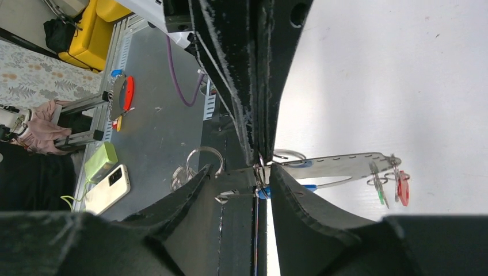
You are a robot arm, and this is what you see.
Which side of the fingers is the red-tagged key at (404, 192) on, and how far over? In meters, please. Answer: right 0.212 m
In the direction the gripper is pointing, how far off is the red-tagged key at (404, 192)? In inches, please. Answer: 2.9 in
